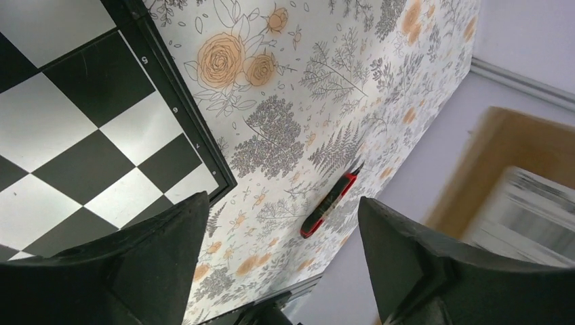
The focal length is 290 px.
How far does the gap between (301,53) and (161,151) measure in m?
0.150

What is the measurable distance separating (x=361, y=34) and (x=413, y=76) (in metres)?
0.230

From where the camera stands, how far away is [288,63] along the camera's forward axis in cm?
25.5

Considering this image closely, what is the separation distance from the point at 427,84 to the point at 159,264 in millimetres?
614

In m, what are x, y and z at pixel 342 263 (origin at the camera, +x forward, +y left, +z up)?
(0.882, -0.163, -0.296)

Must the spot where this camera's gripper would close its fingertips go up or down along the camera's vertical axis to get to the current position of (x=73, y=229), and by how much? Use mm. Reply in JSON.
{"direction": "down", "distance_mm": 19}

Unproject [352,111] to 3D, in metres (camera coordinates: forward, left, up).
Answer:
(0.399, -0.087, 0.074)

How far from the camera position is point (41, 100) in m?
0.124

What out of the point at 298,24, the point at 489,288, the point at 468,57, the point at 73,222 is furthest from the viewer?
the point at 468,57

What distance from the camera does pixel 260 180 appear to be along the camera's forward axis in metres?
0.332

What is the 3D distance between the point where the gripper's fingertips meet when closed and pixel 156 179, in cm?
9.7

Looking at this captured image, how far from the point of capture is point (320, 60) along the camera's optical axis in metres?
0.285

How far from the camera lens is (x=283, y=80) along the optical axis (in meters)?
0.262

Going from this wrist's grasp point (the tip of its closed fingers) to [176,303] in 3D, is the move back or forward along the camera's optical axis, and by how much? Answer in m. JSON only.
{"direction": "back", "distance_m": 0.046}

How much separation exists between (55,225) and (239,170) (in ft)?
0.515

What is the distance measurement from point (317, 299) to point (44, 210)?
2.870 ft

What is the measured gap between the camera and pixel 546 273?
4.3cm

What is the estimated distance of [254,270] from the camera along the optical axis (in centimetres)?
47.7

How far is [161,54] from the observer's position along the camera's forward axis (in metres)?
0.150

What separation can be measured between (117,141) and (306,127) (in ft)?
0.700

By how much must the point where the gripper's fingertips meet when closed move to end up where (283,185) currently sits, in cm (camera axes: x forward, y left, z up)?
(22.7, 0.5, -0.7)

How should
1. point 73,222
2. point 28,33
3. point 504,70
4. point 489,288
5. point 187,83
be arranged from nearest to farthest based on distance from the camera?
point 489,288 < point 28,33 < point 73,222 < point 187,83 < point 504,70

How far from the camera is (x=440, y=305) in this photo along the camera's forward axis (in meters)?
0.070

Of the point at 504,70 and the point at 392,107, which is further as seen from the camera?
the point at 504,70

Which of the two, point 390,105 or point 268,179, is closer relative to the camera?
point 268,179

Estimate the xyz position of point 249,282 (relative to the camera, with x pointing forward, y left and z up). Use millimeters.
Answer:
(489, 66, -196)

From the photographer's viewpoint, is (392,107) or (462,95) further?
(462,95)
